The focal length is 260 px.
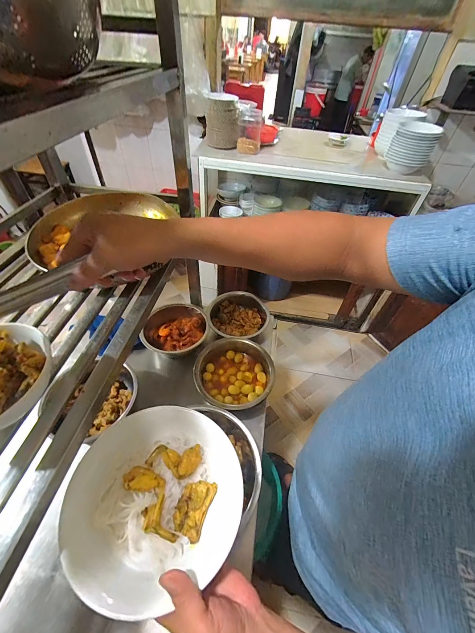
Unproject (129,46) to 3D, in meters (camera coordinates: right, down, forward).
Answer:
(-0.472, -1.181, 1.149)

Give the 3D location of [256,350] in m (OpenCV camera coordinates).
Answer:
(0.049, 0.089, 0.694)

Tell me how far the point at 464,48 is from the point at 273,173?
871mm

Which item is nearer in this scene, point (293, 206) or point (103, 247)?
point (103, 247)

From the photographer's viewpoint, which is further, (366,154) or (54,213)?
(366,154)

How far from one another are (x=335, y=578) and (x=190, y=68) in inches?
73.34

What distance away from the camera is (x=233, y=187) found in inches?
69.00

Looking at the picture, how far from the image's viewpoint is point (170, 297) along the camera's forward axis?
5.639 feet

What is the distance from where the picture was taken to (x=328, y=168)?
129.0 cm

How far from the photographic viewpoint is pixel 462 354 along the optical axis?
0.695 ft

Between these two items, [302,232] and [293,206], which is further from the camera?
[293,206]

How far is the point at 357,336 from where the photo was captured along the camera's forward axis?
5.656ft

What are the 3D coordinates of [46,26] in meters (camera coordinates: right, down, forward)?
(-0.206, -0.314, 0.284)

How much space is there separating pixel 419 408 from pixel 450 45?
1554 mm

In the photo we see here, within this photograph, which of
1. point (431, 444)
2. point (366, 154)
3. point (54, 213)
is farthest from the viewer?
point (366, 154)

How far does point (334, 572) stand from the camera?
341 mm

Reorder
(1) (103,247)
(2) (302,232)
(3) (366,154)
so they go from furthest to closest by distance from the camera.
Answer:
(3) (366,154) > (2) (302,232) > (1) (103,247)

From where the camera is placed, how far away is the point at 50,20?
0.280m

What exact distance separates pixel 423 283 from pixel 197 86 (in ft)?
5.249

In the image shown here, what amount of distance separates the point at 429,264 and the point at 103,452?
0.438m

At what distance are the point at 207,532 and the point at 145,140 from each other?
6.720 feet

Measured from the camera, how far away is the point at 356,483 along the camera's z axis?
27.6cm

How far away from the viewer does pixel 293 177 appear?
1.302 m
